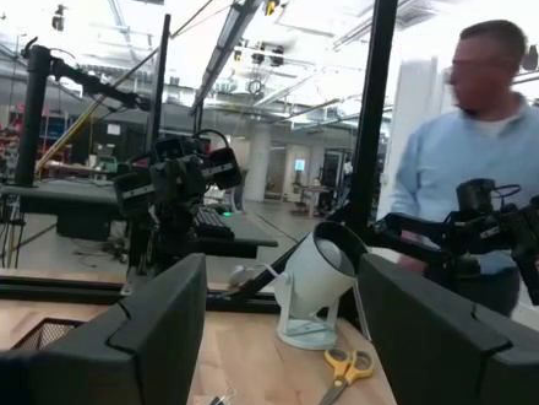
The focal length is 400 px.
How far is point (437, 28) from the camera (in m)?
3.749
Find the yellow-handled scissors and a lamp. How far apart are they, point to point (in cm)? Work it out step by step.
Yellow-handled scissors: at (352, 365), depth: about 60.1 cm
Lamp: at (316, 277), depth: about 62.7 cm
Difference across the image: about 13.7 cm
Depth difference = 62.7 - 60.1 = 2.6 cm
Straight-line distance = sqrt(difference across the image^2 + depth difference^2) = sqrt(13.7^2 + 2.6^2) = 13.9 cm
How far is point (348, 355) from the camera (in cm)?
63.9
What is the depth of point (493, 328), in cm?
6.5
